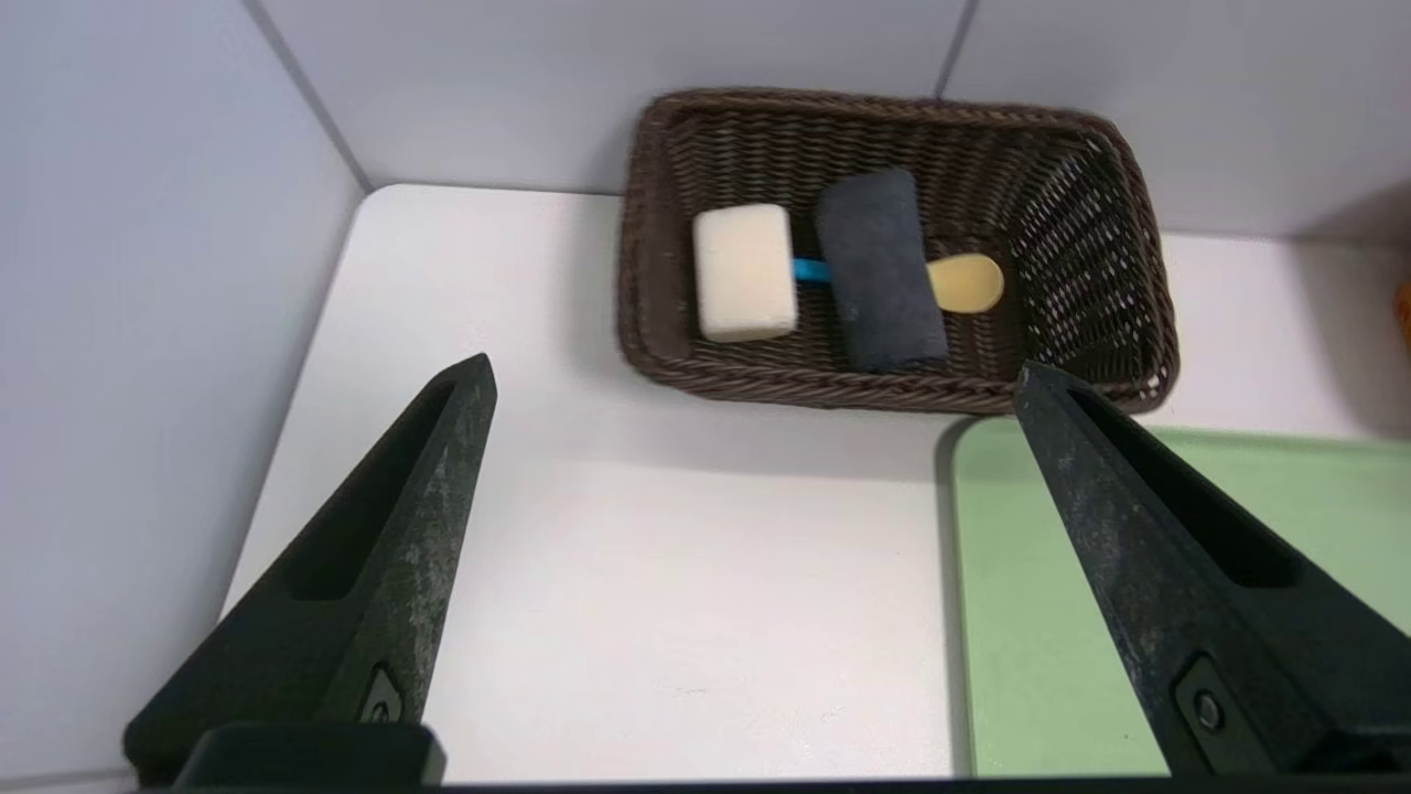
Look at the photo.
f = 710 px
Not the length, the width: how wide is the white block? -> 6.4 cm
Along the viewing direction, how far away is the bare green tray? -> 40.4 cm
